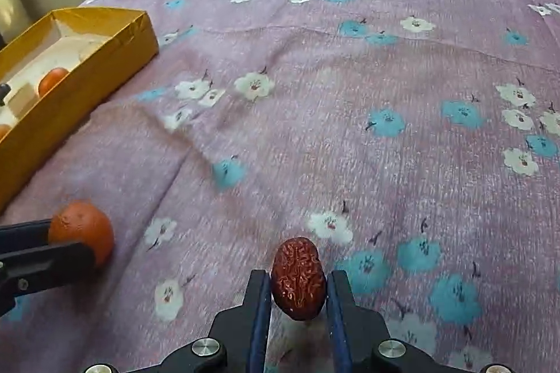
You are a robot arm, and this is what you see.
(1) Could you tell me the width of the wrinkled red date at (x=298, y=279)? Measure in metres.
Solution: The estimated width of the wrinkled red date at (x=298, y=279) is 0.018 metres.
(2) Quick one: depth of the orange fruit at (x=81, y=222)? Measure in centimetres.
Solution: From the viewpoint of this photo, the orange fruit at (x=81, y=222) is 14.6 centimetres away.
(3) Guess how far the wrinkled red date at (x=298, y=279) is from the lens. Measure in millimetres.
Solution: The range from the camera to the wrinkled red date at (x=298, y=279) is 115 millimetres.
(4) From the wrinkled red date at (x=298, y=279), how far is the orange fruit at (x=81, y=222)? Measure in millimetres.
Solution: Straight-line distance, the wrinkled red date at (x=298, y=279) to the orange fruit at (x=81, y=222): 107 millimetres.
